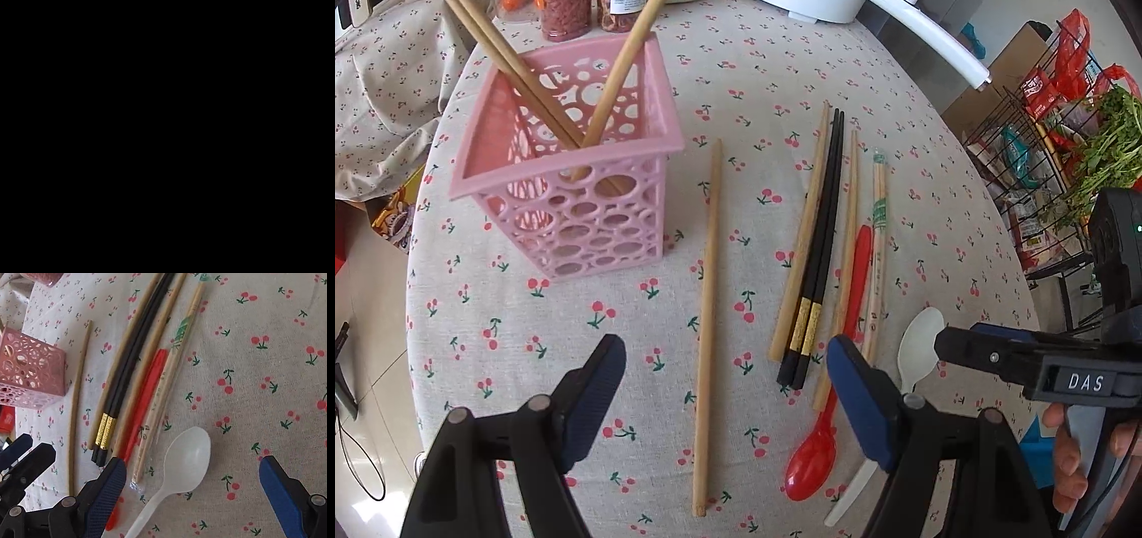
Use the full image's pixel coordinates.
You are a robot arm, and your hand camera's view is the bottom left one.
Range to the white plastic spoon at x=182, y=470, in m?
About 0.146 m
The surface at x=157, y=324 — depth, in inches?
About 7.2 in
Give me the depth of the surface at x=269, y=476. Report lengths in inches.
About 3.6 in
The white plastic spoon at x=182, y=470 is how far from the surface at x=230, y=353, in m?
About 0.096 m
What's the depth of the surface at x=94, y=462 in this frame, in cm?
About 19.7 cm
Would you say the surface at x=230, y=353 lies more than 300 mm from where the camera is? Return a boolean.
False
